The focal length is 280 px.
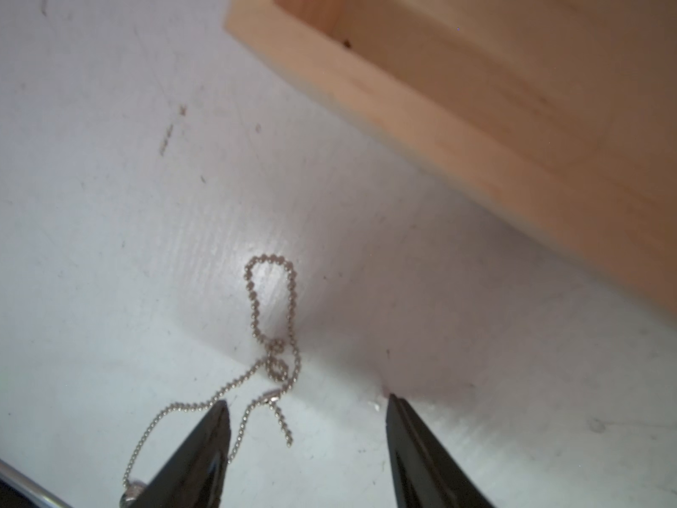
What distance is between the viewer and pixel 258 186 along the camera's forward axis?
90mm

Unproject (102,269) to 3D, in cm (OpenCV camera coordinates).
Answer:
(-9.6, 0.6, 10.7)

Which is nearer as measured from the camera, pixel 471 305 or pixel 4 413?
pixel 471 305

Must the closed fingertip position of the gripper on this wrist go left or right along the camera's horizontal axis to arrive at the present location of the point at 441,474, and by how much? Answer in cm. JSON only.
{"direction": "right", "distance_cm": 3.1}

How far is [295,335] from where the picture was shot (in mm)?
104

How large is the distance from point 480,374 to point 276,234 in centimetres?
8.0

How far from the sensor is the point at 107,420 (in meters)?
0.13

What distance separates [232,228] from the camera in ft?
0.31

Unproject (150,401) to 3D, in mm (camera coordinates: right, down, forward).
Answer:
(-87, 63, 123)

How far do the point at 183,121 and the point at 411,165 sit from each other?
73mm

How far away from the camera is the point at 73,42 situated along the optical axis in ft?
0.28

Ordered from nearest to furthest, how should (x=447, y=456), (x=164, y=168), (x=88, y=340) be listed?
(x=447, y=456)
(x=164, y=168)
(x=88, y=340)

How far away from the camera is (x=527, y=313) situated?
0.299ft

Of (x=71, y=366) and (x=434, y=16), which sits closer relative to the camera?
(x=434, y=16)

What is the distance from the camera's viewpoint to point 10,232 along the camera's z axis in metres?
0.11

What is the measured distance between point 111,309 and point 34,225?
0.04 meters

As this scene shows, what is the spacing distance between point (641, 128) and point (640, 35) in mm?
18

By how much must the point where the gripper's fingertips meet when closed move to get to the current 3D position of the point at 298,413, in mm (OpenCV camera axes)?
(-8, 9, 18)

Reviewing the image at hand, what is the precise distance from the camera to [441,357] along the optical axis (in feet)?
0.33

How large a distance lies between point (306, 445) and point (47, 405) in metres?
0.14

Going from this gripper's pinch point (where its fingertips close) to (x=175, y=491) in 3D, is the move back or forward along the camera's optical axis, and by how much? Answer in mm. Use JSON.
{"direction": "back", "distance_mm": 37}

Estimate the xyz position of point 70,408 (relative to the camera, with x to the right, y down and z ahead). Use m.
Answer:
(-0.137, 0.074, 0.132)

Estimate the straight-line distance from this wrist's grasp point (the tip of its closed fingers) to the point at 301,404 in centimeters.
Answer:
1.9

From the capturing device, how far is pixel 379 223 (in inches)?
3.50

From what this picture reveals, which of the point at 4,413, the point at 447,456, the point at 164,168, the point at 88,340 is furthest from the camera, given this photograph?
the point at 4,413

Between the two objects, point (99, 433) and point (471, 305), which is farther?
point (99, 433)
